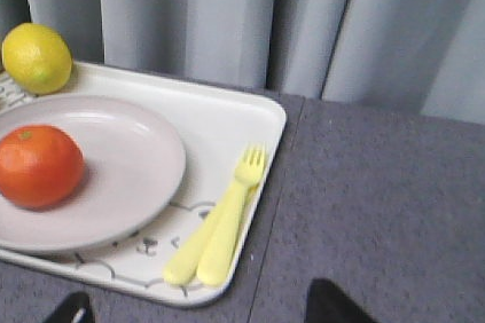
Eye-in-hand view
### What's the camera's distance to the orange at x=36, y=163? Measure in centimeters.
roughly 43.3 centimetres

### how far away is the plate at x=133, y=151 from the camera in this shot
Measure in centimeters.
roughly 52.8 centimetres

### How much jaw opening does the orange at x=36, y=163 require? Measure in centimeters.
roughly 6.9 centimetres

